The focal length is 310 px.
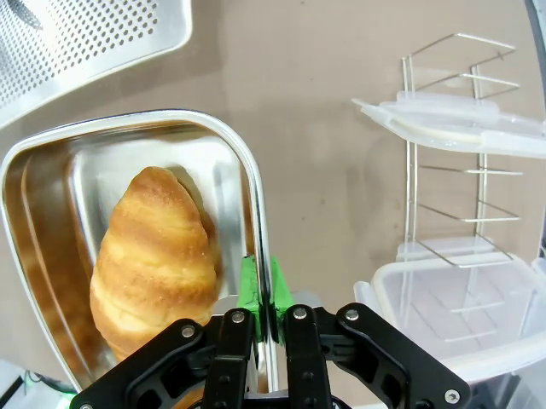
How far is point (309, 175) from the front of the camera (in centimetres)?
30.4

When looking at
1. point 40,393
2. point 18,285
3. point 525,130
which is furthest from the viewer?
point 40,393

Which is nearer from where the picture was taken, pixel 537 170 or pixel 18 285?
pixel 537 170

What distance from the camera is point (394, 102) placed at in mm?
286

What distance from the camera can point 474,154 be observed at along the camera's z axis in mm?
287

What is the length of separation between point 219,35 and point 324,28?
0.363ft

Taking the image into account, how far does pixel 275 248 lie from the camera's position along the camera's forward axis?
0.319 metres

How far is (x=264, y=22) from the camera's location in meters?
0.284

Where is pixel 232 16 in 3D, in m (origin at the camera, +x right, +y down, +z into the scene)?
(-0.047, -0.207, 0.285)

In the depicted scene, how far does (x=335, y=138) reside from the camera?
11.67 inches

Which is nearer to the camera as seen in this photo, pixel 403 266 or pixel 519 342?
pixel 519 342

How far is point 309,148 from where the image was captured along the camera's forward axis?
0.300 meters

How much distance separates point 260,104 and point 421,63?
0.580 feet

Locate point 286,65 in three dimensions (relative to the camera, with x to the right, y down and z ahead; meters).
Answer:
(0.010, -0.146, 0.289)

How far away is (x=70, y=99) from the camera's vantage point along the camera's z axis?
0.314 metres

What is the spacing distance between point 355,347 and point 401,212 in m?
0.236

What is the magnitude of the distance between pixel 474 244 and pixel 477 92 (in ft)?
0.562

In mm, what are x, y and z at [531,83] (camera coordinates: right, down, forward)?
(313, -157, 264)

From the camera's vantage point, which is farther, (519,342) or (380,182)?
(380,182)

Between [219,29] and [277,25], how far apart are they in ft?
0.204

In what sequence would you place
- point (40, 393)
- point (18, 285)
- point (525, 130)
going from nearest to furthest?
point (525, 130)
point (18, 285)
point (40, 393)

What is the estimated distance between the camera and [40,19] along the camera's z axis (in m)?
0.239

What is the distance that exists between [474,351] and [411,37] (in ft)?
1.010
